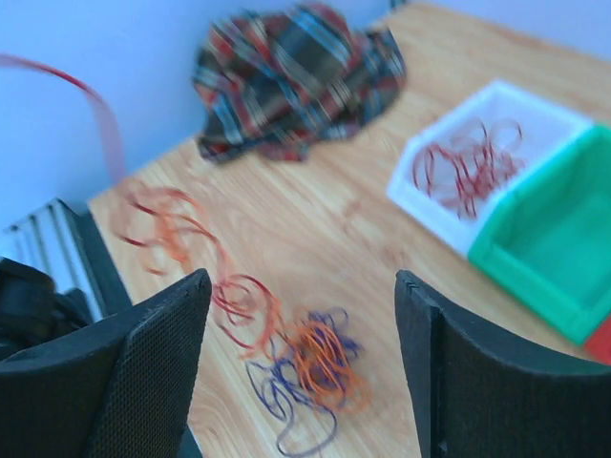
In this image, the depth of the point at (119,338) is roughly 0.085 m.
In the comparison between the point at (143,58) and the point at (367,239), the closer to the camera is the point at (367,239).
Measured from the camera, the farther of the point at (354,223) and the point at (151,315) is the point at (354,223).
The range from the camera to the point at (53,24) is 0.541 m.
